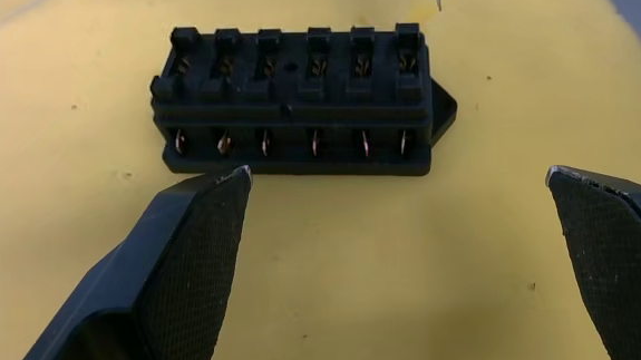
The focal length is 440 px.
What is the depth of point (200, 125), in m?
0.146
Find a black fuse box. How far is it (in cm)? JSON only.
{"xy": [318, 101], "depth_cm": 14.0}
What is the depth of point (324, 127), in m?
0.142
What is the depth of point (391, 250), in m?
0.137
